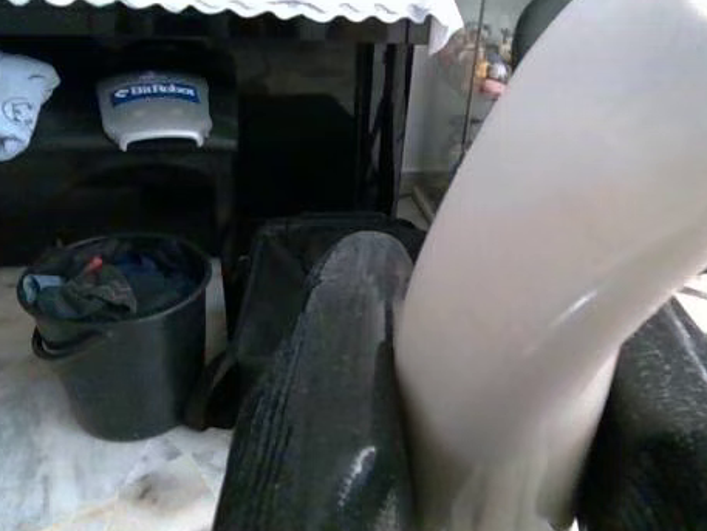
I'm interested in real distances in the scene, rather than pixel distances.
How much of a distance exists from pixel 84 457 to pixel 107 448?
1.40 inches

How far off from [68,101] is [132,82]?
114 millimetres

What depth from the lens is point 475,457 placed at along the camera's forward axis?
6.2cm

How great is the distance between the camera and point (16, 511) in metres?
0.954

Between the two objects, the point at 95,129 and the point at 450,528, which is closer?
the point at 450,528

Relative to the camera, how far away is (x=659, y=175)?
0.223 ft

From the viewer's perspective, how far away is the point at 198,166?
3.458ft

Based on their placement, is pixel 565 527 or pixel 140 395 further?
pixel 140 395

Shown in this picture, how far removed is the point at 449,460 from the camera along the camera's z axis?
0.064 m

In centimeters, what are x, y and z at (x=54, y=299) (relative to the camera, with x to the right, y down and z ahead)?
(-44.1, 5.0, 95.6)

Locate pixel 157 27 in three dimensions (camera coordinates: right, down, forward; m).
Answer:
(-0.312, -0.380, 1.017)

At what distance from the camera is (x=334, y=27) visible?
1061mm

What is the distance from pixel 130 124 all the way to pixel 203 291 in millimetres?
289

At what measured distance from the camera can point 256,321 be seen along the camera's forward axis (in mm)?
969

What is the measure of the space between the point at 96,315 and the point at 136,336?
0.068 m

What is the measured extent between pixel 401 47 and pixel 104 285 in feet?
2.175

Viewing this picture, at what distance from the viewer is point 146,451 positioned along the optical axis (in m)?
1.051

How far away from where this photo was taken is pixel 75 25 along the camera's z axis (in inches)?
39.36

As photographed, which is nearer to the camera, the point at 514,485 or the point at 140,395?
the point at 514,485

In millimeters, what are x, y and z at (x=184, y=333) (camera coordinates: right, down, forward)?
(-259, 105, 983)

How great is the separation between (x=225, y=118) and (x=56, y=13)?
0.948 ft
